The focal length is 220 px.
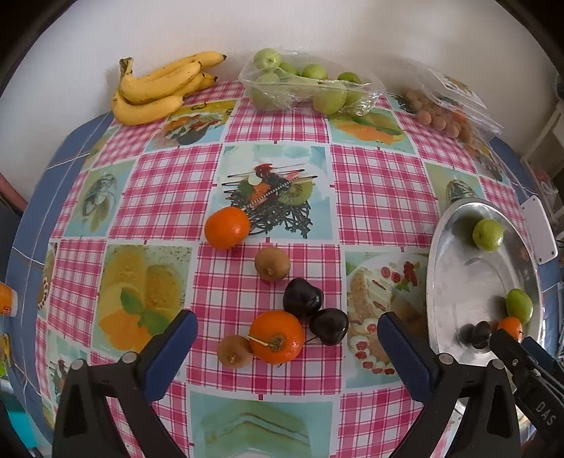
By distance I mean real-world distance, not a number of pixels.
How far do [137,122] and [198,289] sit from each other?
307 mm

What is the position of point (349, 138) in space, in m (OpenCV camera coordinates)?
(0.077, -0.133, 0.230)

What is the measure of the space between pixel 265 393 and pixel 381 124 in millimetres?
341

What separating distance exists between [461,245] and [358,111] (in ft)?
0.675

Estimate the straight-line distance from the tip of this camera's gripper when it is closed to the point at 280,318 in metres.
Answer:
0.011

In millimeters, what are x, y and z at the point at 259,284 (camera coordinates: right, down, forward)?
(-20, 29, 170)

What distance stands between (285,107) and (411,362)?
0.941 feet

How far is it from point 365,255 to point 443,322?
0.104m

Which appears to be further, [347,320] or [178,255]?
[178,255]

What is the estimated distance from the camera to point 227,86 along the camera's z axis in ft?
0.966

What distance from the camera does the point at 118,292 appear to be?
163mm

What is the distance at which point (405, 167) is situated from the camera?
21.7cm

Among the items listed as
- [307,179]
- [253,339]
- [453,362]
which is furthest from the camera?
[307,179]

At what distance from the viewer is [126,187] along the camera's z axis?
209 mm

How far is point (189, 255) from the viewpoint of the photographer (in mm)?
178

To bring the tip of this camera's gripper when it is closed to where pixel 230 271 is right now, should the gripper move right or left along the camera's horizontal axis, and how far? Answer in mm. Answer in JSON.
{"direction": "left", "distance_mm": 45}

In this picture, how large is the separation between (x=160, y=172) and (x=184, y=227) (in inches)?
3.64

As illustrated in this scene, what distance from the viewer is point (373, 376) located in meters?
0.140

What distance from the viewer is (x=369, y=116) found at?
257 mm

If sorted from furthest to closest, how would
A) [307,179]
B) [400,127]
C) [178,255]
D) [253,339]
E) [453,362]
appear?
[400,127] > [307,179] > [178,255] > [253,339] > [453,362]

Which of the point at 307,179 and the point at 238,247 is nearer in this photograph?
the point at 238,247

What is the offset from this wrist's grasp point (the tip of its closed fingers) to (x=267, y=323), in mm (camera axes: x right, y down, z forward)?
(-11, 13, 1)

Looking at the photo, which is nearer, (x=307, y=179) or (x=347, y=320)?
(x=347, y=320)

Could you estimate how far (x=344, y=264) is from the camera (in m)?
0.175

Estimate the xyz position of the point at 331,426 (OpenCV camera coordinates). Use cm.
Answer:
(3.6, 14.0, 12.5)

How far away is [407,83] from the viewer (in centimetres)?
27.2

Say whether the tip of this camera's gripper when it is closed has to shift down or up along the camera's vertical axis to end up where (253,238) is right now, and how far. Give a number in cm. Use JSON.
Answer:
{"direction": "up", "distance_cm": 4.3}
